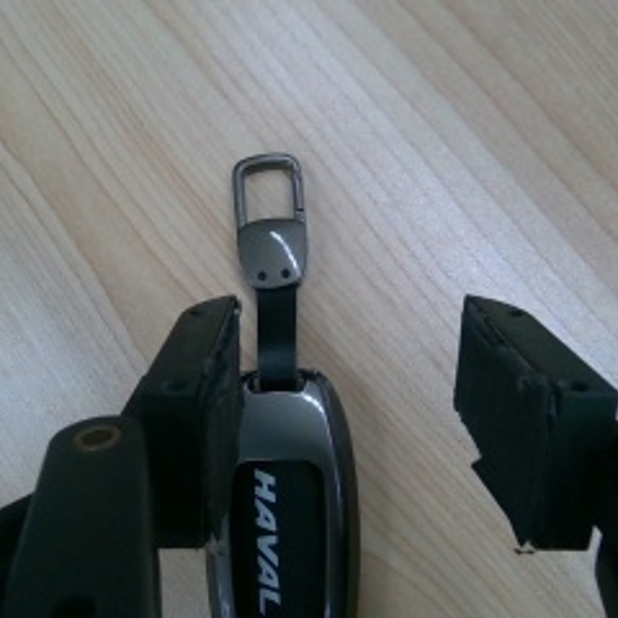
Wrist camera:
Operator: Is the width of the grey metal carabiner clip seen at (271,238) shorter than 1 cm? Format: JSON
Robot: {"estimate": false}
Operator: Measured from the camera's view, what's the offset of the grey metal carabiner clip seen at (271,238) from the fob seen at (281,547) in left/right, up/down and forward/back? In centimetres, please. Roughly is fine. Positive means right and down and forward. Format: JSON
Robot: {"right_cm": 0, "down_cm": -8, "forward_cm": 2}
